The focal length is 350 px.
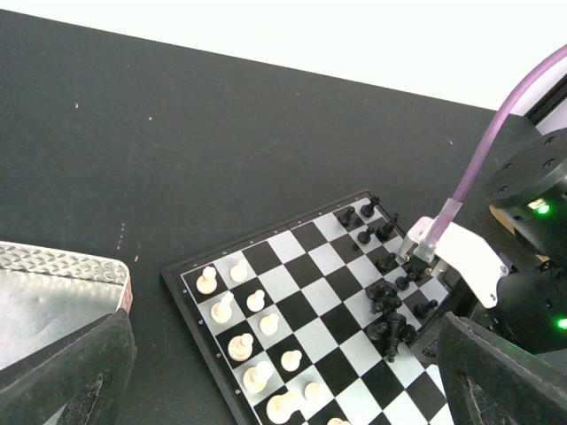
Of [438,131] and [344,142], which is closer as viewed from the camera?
[344,142]

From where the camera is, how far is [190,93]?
50.2 centimetres

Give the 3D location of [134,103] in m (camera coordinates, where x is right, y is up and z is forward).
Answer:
(-0.199, 0.148, 0.455)

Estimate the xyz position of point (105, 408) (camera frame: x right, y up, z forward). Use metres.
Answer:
(-0.042, -0.046, 0.081)

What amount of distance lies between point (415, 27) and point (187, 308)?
636mm

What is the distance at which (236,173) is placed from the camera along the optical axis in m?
0.432

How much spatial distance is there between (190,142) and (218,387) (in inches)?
11.41

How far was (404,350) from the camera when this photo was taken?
33.6 centimetres

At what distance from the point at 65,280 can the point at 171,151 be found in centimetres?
19.1

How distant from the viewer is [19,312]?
27.2 cm

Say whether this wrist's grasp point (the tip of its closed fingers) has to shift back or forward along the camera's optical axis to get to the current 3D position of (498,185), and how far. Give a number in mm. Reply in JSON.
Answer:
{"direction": "forward", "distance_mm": 117}

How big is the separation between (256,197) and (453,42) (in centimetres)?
54.9

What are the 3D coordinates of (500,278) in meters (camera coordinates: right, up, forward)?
(0.167, -0.049, 0.266)

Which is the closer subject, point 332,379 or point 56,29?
point 332,379

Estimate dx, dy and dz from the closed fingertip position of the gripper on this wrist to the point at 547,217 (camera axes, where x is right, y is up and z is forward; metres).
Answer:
(0.139, 0.032, 0.087)

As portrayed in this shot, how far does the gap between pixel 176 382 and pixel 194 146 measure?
27.5 centimetres

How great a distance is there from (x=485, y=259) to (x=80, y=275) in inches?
13.10

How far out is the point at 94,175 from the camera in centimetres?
37.0

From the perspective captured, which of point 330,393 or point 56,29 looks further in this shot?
point 56,29

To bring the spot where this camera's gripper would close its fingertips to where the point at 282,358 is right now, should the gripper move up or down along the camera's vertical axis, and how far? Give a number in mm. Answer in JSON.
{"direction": "down", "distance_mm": 88}

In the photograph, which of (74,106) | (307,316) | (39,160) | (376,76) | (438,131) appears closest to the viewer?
(307,316)

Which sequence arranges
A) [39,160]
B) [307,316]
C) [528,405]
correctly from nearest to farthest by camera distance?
1. [528,405]
2. [307,316]
3. [39,160]

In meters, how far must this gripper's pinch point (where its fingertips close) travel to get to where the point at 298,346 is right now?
0.227

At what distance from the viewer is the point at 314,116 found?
557mm

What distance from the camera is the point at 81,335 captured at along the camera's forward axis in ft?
0.243

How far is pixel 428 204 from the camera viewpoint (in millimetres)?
506

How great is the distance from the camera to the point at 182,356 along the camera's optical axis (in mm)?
289
